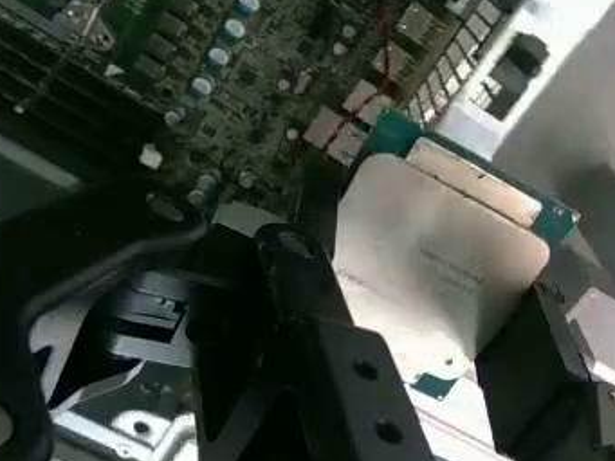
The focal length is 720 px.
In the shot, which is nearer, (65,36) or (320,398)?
(320,398)

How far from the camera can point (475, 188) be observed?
0.453 feet

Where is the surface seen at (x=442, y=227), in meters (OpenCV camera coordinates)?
(0.027, 0.000, 0.140)

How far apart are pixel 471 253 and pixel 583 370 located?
0.105ft

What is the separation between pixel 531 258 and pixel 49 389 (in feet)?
0.305

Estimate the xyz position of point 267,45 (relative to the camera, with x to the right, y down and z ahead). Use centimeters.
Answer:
(-1.6, -8.0, 32.0)

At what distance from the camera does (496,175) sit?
0.139 metres

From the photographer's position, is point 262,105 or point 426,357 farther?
point 262,105

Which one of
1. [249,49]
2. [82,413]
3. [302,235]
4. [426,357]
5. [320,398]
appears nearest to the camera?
[320,398]

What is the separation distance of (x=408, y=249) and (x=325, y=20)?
0.195 m

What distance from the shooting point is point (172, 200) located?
0.114 metres

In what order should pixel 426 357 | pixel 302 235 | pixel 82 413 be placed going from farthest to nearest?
pixel 82 413 > pixel 426 357 > pixel 302 235

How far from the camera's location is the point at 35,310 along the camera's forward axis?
0.082 meters

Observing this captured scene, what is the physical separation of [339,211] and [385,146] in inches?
0.60

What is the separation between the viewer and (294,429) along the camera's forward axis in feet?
0.289

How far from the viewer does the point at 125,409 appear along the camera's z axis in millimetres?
218

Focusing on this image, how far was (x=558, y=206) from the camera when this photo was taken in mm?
140

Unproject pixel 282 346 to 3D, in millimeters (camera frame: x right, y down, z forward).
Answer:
(-3, 15, 94)

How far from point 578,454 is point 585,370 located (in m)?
0.023

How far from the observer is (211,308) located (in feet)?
0.363

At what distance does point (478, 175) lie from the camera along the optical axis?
0.137m

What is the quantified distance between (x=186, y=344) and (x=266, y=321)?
1.6cm

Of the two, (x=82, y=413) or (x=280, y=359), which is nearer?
(x=280, y=359)
